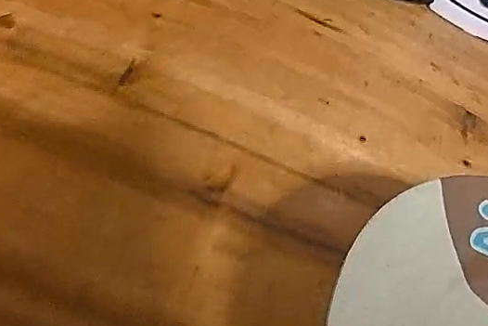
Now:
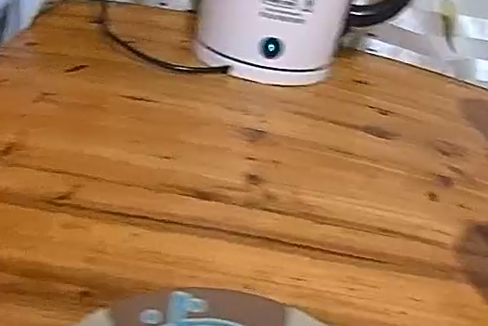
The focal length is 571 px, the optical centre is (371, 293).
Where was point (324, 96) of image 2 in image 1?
out of view
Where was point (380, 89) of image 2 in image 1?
out of view
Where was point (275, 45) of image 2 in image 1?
out of view
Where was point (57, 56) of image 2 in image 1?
out of view
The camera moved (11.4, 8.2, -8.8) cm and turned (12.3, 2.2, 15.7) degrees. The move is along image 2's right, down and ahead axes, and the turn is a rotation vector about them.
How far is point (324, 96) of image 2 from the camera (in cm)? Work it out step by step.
In image 1: out of view, so can't triangulate
Estimated depth ≈ 52.2 cm
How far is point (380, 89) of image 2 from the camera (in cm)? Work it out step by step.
In image 1: out of view, so can't triangulate
Estimated depth ≈ 58.4 cm
